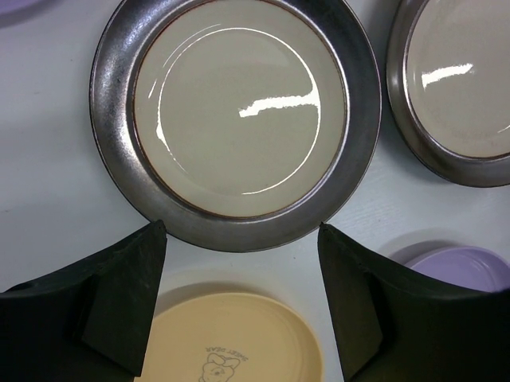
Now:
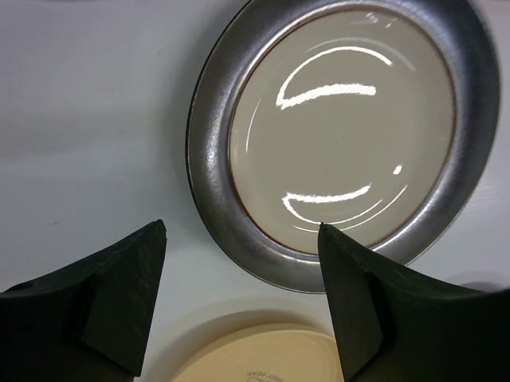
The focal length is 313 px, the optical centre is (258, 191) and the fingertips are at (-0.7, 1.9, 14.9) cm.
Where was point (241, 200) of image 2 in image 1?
[164, 182]
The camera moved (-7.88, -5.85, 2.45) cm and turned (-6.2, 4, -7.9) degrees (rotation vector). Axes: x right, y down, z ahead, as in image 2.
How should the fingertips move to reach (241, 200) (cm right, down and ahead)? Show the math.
Match in image 1: (164, 182)
Lens distortion: small
With the camera's turn undone = (164, 182) rotated by (6.2, -4, 7.9) degrees = (143, 132)
Parallax in x = 143 − 241 = -98 px
Pixels from centre = 143 − 258 = -115 px
Depth = (focal length × move right − pixels from centre × move ahead) / parallax = (313 × (-7.88) − (-115) × 2.45) / (-98) = (-2466.44 − (-281.75)) / (-98) = -2184.69 / (-98) = 22.3 cm
Right of the camera = (x − centre x) × depth / focal length = (241 − 258) × 22.3 / 313 = -1.2 cm
Down from the camera = (y − centre y) × depth / focal length = (200 − 191) × 22.3 / 313 = 0.6 cm
Offset = (right, down, depth) − fingertips = (-1.2, 0.6, 22.3) − (-0.7, 1.9, 14.9) = (-0.5, -1.3, 7.4) cm
Between the fingers? no
